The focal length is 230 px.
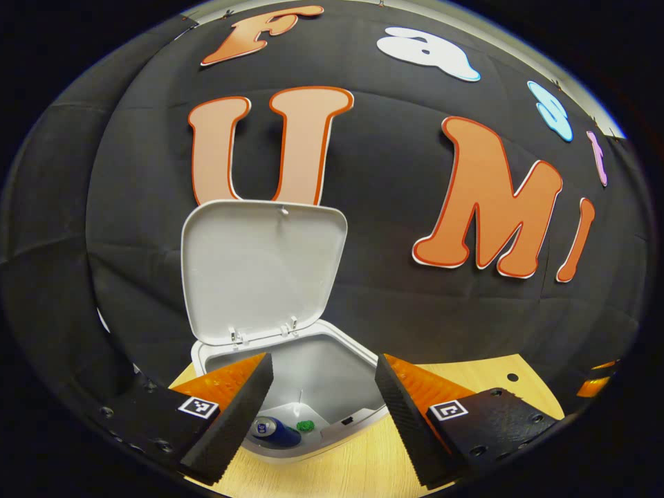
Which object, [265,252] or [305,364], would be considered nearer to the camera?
[265,252]

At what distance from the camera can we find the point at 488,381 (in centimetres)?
45.7

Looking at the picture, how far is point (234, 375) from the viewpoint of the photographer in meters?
0.098

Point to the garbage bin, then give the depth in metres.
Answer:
(366, 415), 0.163 metres

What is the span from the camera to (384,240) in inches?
14.75

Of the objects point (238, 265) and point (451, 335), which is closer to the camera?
point (238, 265)

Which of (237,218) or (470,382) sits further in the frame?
(470,382)

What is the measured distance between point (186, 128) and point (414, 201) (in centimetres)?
47.1

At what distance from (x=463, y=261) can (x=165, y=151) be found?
2.171 ft

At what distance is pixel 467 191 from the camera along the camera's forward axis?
324 mm

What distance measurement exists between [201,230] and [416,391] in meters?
0.218

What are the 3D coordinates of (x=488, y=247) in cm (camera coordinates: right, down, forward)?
(31.4, -0.7, 36.5)

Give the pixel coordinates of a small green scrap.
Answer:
(305, 425)

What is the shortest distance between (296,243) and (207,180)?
0.823 feet

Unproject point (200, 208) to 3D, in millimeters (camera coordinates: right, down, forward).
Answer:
(-118, -43, 172)

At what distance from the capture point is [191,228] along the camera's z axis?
0.576 feet

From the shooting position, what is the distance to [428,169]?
32.0cm

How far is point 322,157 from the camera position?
0.314m

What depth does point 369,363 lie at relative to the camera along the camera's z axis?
266 millimetres
